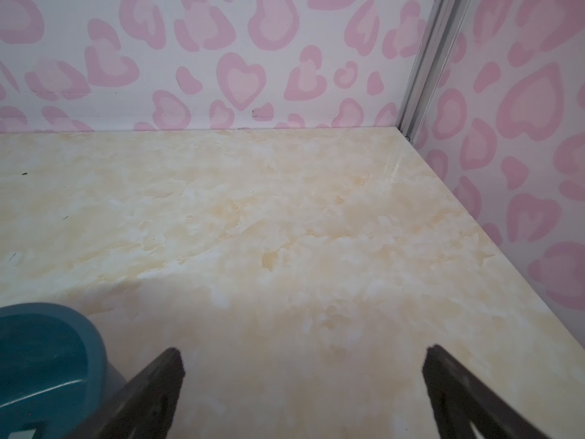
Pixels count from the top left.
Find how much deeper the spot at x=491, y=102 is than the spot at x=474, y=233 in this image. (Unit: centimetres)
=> roughly 4.5 centimetres
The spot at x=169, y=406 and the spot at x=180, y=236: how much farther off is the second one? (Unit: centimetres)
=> roughly 15.8 centimetres
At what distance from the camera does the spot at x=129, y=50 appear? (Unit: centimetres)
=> roughly 34.4 centimetres
